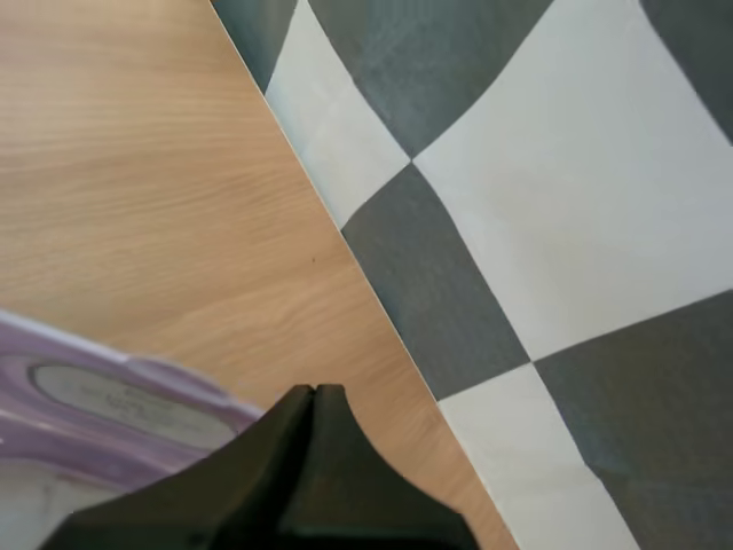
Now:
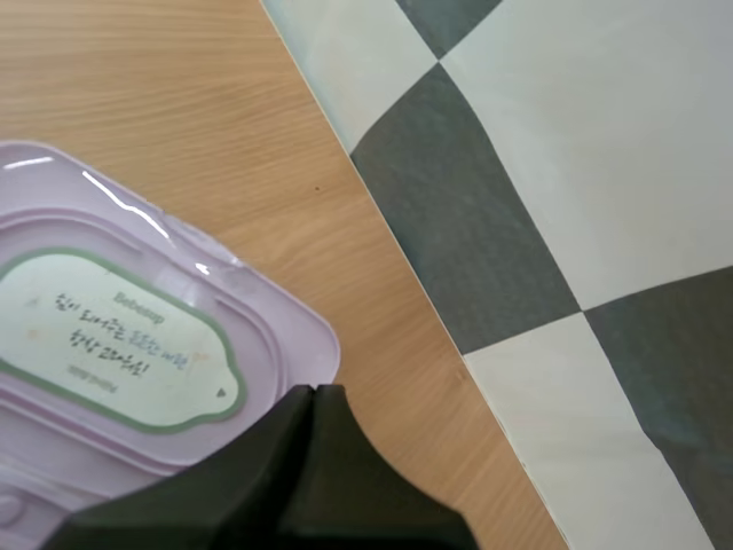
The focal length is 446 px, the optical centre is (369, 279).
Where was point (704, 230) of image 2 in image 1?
[608, 299]
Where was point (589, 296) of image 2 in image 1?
[536, 348]
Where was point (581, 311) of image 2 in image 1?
[530, 361]
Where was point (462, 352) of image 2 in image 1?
[436, 398]
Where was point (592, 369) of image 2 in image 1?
[542, 411]
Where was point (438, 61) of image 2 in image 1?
[411, 160]
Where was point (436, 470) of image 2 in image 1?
hidden
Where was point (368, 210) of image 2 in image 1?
[356, 276]
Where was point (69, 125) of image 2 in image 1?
[117, 213]
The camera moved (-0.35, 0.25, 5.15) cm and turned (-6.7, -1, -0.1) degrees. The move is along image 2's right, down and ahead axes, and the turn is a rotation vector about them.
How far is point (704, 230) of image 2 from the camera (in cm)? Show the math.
Same point in image 1: (608, 299)
Lens distortion: small
Without the rotation = (608, 299) rotated by (6.7, 1, 0.1) degrees = (619, 247)
Shift in x = 619 − 704 = -85 px
Pixels from centre = 619 − 369 = 250 px
Depth = (focal length × move right − pixels from centre × move ahead) / shift = (446 × (-0.35) − 250 × 5.15) / (-85) = (-156.1 − 1287.5) / (-85) = -1443.6 / (-85) = 17.0 cm
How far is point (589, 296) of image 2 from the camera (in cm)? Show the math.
Same point in image 1: (536, 348)
Lens distortion: small
Without the rotation = (536, 348) rotated by (6.7, 1, 0.1) degrees = (543, 296)
Shift in x = 543 − 589 = -46 px
Pixels from centre = 543 − 369 = 174 px
Depth = (focal length × move right − pixels from centre × move ahead) / shift = (446 × (-0.35) − 174 × 5.15) / (-46) = (-156.1 − 896.1) / (-46) = -1052.2 / (-46) = 22.9 cm
